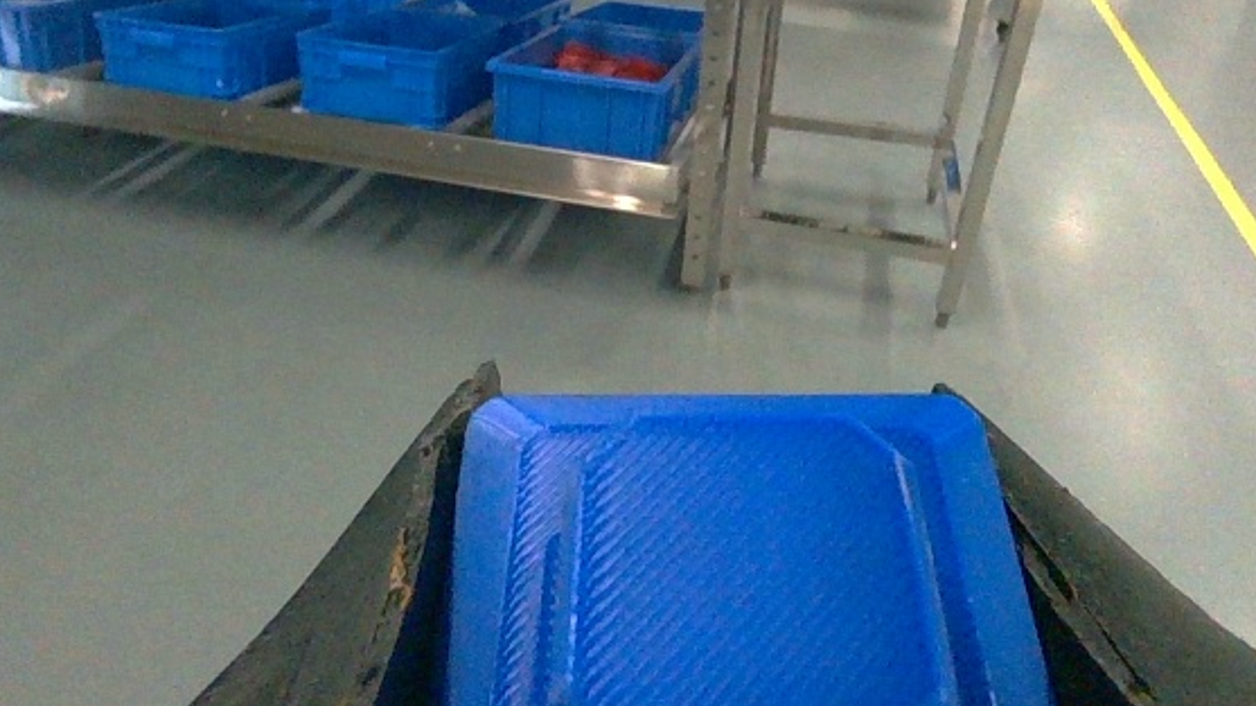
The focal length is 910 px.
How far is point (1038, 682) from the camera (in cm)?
6.9
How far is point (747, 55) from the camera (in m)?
1.746
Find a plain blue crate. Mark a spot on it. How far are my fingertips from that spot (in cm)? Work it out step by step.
Where the fingertips would meet: at (705, 427), depth ≈ 10.0 cm
Plain blue crate: at (589, 113), depth ≈ 174.1 cm
Forward = object depth - fingertip depth = 174.1 - 10.0 = 164.1 cm
Right of the fingertips ≈ -7.8 cm
Down from the fingertips ≈ -22.8 cm
Straight-line distance = √(forward² + right² + down²) = √(164.1² + (-7.8)² + (-22.8)²) = 165.9 cm
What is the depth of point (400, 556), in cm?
7.0
